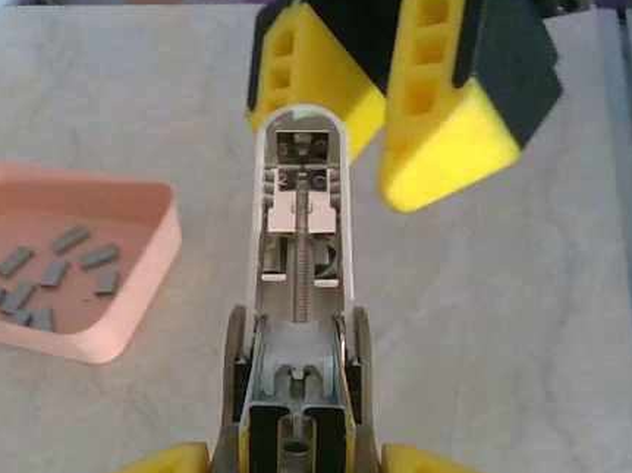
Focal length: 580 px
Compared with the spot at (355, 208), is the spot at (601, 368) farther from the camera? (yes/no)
no
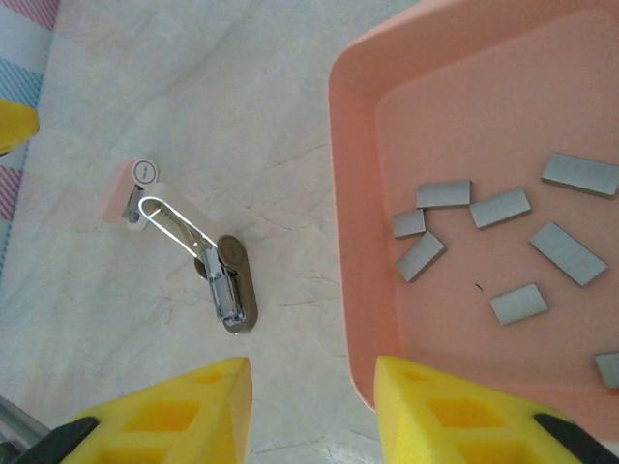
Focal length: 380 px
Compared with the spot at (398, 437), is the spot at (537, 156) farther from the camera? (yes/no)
yes
